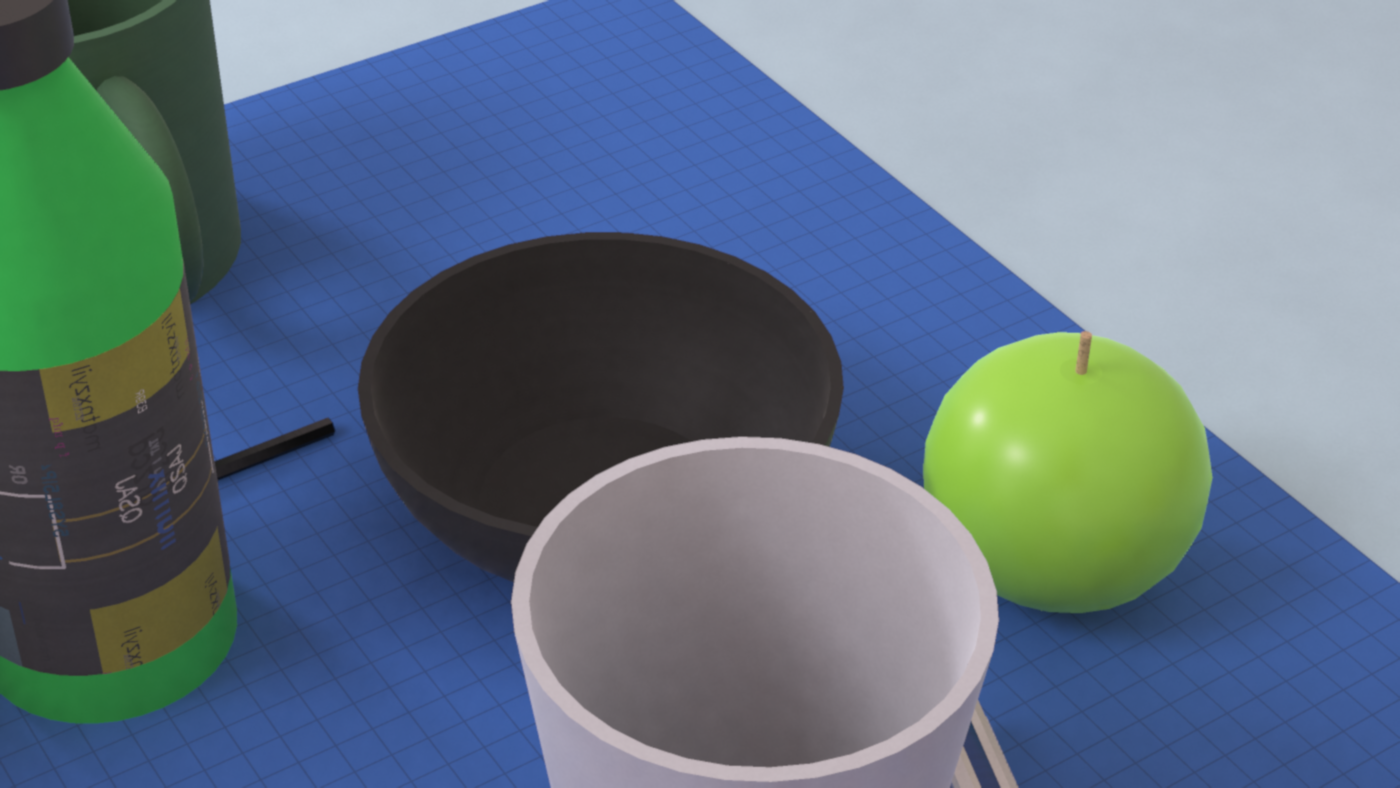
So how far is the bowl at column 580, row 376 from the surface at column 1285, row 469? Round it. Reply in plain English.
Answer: The distance of the bowl at column 580, row 376 from the surface at column 1285, row 469 is about 18 centimetres.
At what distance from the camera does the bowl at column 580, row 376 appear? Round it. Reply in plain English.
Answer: The distance between the lens and the bowl at column 580, row 376 is 60 centimetres.
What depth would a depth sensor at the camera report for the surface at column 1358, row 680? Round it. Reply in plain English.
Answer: Measured from the camera, the surface at column 1358, row 680 is 54 centimetres away.
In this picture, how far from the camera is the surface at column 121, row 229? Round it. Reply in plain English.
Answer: The z-distance from the camera to the surface at column 121, row 229 is 46 centimetres.
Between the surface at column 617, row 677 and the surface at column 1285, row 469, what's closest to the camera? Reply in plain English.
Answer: The nearer to the camera, of the surface at column 617, row 677 and the surface at column 1285, row 469, is the surface at column 617, row 677.
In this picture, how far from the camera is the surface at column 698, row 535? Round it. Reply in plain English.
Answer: In camera coordinates, the surface at column 698, row 535 has a depth of 45 centimetres.
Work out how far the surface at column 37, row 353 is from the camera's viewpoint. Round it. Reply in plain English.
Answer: The image puts the surface at column 37, row 353 at a depth of 46 centimetres.
